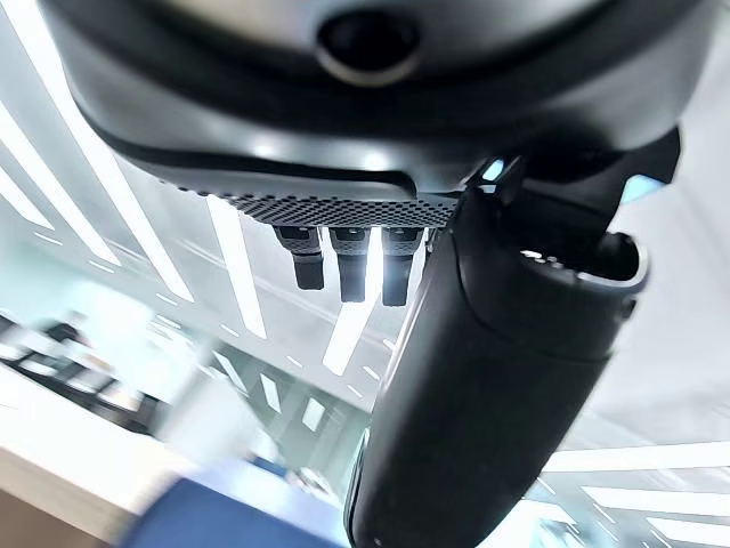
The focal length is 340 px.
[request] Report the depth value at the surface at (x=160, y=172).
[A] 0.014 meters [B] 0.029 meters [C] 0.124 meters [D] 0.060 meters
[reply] [D]
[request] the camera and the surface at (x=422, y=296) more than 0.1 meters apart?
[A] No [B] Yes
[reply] [A]
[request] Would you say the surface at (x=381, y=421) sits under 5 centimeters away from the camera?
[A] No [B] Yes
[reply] [A]
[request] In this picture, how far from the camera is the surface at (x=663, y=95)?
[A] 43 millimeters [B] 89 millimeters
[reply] [A]
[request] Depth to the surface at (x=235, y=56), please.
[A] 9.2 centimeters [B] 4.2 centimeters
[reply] [B]
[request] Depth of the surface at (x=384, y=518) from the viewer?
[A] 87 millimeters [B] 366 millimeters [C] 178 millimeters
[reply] [A]
